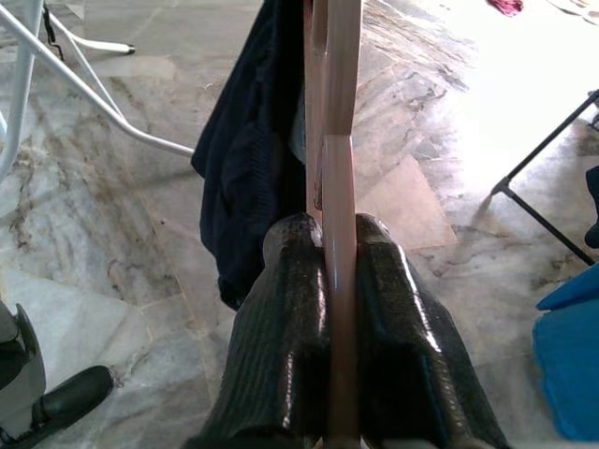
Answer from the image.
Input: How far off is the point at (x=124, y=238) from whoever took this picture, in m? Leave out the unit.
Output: 0.851
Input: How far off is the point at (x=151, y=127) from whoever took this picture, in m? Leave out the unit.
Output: 1.050
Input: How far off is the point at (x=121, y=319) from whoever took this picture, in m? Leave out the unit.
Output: 0.751
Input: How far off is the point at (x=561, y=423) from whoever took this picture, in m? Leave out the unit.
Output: 0.782
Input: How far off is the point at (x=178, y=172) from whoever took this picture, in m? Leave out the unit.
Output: 0.979
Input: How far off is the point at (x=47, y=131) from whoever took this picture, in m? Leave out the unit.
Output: 0.985
